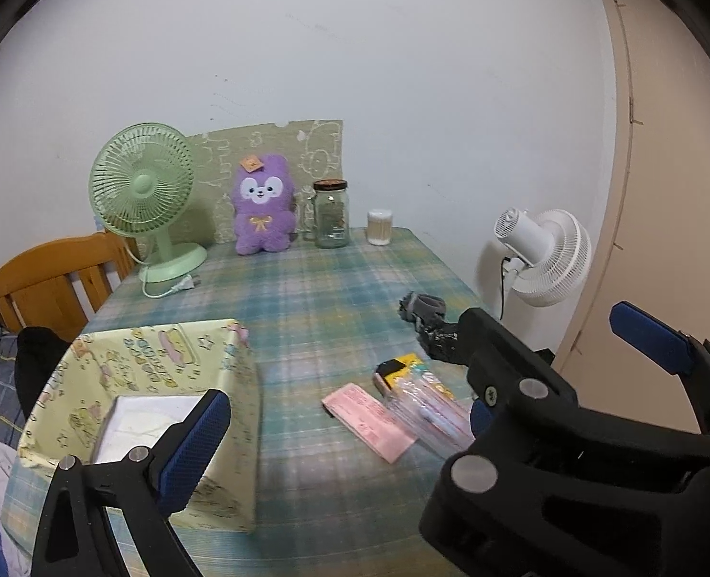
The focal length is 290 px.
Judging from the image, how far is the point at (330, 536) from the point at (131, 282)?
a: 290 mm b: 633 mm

b

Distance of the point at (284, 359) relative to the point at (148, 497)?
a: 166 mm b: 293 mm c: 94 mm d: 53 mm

b

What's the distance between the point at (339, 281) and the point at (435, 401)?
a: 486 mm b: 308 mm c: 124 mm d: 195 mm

b

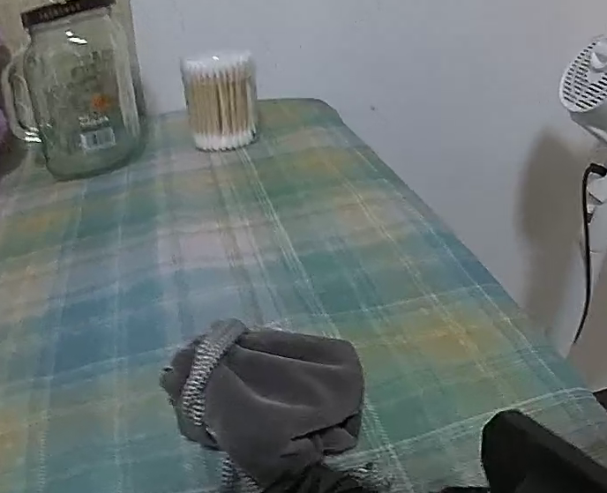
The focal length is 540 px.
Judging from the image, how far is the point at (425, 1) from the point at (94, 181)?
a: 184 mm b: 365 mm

b

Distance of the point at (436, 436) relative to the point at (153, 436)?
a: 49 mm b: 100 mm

b

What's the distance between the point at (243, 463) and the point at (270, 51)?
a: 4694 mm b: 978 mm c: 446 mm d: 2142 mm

c

